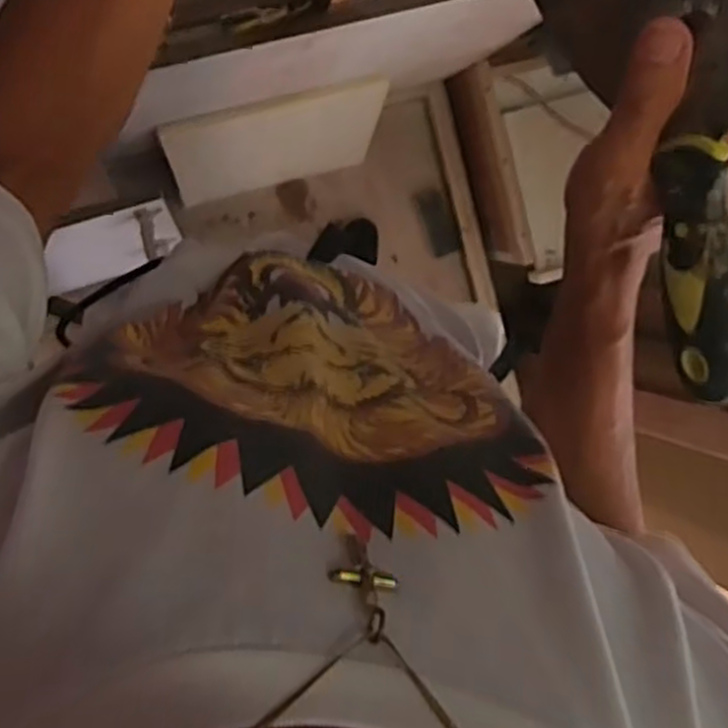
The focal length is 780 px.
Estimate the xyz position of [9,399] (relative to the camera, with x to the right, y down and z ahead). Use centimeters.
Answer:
(-12.9, 1.2, 28.0)

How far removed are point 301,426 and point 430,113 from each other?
1.174 metres

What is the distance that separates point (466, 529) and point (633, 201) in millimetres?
157

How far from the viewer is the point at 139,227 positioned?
1.067 m

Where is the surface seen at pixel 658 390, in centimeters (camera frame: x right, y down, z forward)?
(49.8, 3.7, 136.8)

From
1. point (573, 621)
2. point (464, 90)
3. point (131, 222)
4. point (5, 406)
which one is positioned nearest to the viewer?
point (573, 621)

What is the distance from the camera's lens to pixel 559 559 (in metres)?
0.262

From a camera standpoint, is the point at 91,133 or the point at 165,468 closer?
the point at 165,468

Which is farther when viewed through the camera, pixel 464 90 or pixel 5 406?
pixel 464 90

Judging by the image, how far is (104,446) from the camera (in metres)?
0.251

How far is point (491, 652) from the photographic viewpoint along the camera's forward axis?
8.72 inches

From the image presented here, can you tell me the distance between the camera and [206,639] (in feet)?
0.644

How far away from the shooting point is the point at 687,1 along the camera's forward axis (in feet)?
0.922

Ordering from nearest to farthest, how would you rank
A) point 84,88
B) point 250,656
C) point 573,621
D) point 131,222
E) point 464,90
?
point 250,656
point 573,621
point 84,88
point 131,222
point 464,90

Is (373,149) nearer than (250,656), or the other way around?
(250,656)

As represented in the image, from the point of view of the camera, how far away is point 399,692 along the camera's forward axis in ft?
0.663

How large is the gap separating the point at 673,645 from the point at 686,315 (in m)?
0.124

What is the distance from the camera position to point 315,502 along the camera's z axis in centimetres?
25.7

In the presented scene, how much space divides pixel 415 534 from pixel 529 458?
0.243 ft

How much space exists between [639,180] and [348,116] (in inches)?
34.41

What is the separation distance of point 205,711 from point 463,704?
0.207 ft

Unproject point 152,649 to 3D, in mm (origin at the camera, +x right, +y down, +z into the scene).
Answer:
(-50, 65, 191)

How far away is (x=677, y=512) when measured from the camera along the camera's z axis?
1.427 metres
